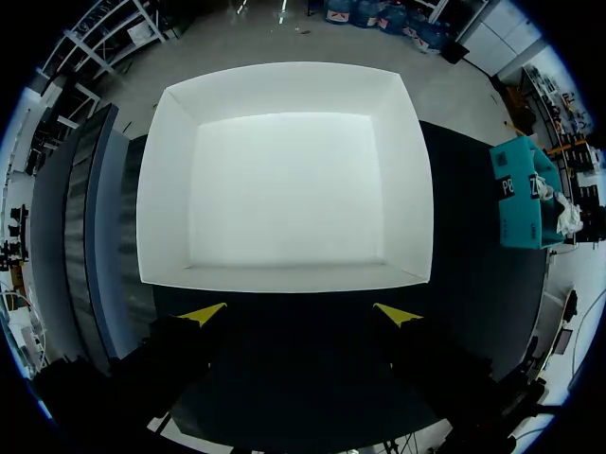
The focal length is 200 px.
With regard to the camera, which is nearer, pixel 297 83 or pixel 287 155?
pixel 297 83

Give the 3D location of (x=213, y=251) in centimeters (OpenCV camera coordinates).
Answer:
(-16.2, 3.5, 34.4)

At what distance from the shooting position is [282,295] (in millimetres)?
347

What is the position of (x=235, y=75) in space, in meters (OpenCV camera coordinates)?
(-0.100, -0.238, 0.222)

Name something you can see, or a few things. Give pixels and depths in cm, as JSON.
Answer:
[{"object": "white box", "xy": [283, 179], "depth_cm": 34.6}]

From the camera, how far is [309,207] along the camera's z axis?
1.137 ft

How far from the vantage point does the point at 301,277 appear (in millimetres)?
268

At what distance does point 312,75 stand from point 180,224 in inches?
13.24

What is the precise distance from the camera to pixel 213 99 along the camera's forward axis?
0.27 meters

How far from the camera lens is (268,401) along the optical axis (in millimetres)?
344

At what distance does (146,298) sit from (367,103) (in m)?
0.63

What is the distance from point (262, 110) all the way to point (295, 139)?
92 millimetres

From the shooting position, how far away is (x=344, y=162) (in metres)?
0.35

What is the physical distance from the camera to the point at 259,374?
345mm

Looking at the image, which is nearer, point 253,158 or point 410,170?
point 410,170

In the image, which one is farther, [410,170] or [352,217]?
[352,217]

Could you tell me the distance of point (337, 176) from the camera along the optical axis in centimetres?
34.7

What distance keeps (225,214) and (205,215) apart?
0.136ft
